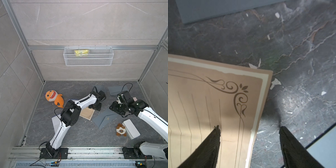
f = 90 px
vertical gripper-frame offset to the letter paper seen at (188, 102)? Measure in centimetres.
up by 2.8cm
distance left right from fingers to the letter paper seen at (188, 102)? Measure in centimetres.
left by 6.1cm
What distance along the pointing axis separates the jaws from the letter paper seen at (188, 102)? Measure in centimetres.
approx. 1.2cm
